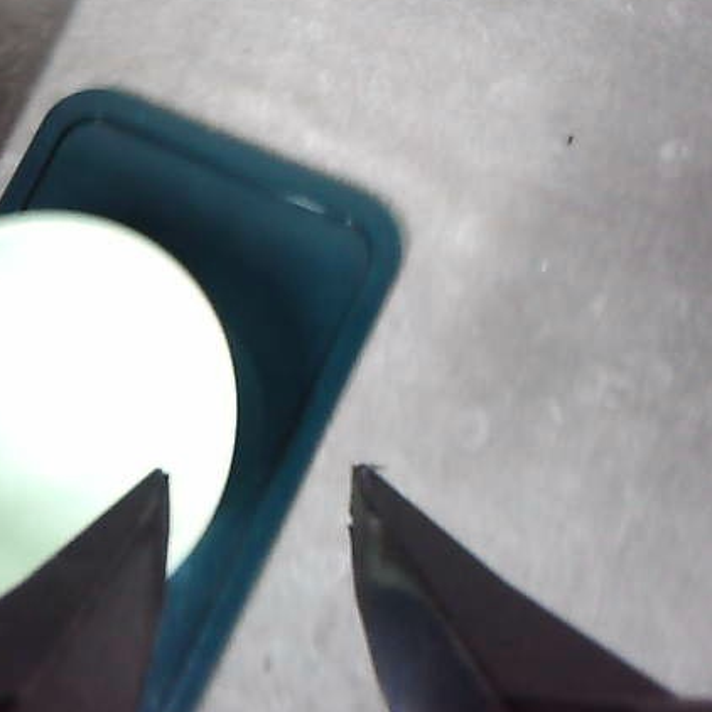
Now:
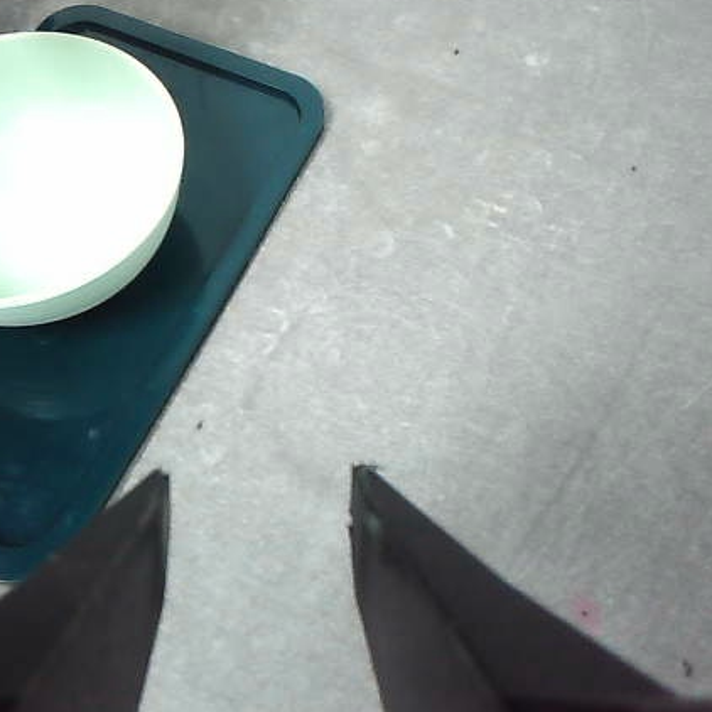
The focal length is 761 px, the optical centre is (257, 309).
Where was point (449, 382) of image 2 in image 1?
hidden
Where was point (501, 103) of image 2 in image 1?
[627, 220]
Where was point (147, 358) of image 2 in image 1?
[204, 589]
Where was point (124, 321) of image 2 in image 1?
hidden
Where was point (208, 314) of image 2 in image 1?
[270, 536]
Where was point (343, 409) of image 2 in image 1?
hidden
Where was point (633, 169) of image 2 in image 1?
out of view
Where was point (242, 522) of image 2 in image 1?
out of view
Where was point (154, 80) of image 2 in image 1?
[194, 300]
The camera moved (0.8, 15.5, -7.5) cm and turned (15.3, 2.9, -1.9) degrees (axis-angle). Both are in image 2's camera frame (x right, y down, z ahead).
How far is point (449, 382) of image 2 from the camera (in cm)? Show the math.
Match in image 1: hidden, so can't triangulate
Estimated depth ≈ 31.9 cm
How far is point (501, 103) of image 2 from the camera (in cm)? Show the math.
Match in image 1: (627, 220)
Lens distortion: small
With the camera's turn undone = (627, 220) rotated by (-15.3, -2.9, 1.9) degrees = (582, 436)
Disparity in y = 436 - 103 = 333 px
Pixels from centre = 436 - 309 = 127 px
Depth = (focal length × move down - pixels from centre × move ahead) / disparity = (761 × 15.5 - 127 × (-7.5)) / 333 = (11795.5 - (-952.5)) / 333 = 12748 / 333 = 38.3 cm
